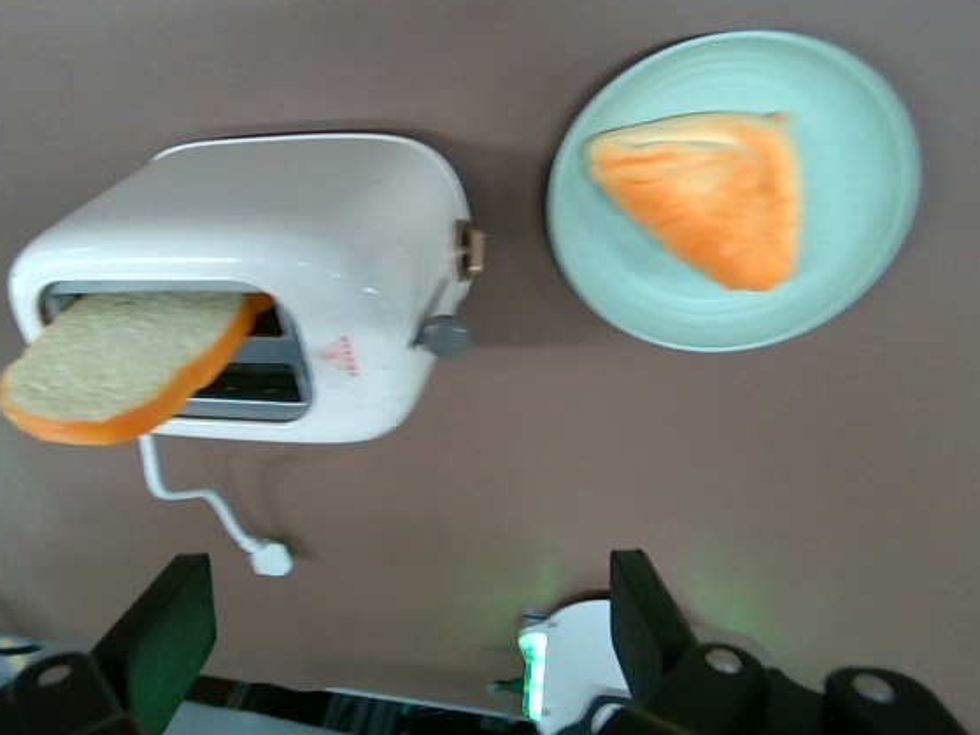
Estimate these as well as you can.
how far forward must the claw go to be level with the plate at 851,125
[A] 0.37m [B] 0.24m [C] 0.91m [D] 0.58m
B
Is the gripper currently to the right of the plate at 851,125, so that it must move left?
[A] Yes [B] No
B
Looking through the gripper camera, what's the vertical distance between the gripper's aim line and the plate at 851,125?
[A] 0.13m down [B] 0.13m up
B
